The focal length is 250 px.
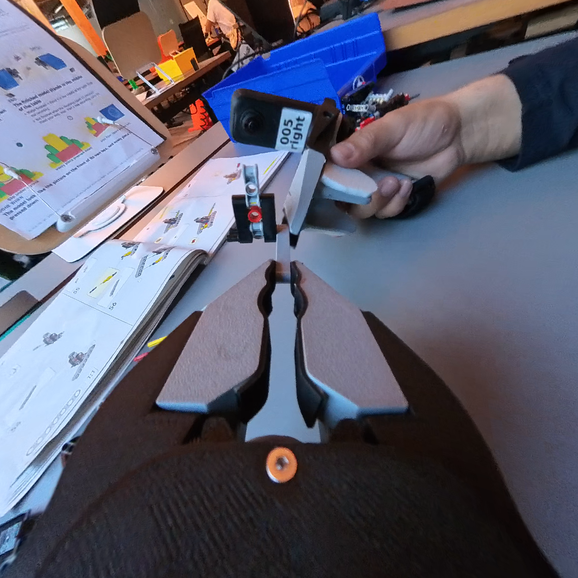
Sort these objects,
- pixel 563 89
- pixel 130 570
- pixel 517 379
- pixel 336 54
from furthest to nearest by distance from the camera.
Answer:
1. pixel 336 54
2. pixel 563 89
3. pixel 517 379
4. pixel 130 570

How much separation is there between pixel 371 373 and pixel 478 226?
215mm

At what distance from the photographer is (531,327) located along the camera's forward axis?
160 mm

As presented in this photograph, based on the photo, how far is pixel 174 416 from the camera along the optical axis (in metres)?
0.062

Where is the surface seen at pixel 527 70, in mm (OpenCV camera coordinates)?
(197, -181, 214)

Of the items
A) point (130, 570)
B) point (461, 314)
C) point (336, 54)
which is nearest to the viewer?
point (130, 570)

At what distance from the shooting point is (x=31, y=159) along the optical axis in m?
0.357

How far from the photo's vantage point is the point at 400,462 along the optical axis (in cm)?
5.1

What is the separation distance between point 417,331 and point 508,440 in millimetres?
71

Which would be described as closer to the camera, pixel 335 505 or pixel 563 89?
pixel 335 505

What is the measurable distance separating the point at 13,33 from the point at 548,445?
0.754m

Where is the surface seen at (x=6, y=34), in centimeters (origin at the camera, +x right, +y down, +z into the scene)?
(-42.3, -37.9, 36.8)

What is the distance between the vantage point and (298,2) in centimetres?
263.3

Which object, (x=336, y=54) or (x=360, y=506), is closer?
(x=360, y=506)

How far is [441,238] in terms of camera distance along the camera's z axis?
0.737ft

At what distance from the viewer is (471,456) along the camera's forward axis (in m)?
0.056

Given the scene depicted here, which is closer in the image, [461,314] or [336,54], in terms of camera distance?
[461,314]

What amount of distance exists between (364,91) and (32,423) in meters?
0.574

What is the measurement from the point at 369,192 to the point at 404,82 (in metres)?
0.464

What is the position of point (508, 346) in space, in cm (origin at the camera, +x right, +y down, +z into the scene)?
(13.3, 3.5, 15.8)

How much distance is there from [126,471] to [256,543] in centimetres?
3.0

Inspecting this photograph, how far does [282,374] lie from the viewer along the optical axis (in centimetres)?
19.1

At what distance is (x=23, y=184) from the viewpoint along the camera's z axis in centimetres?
34.7
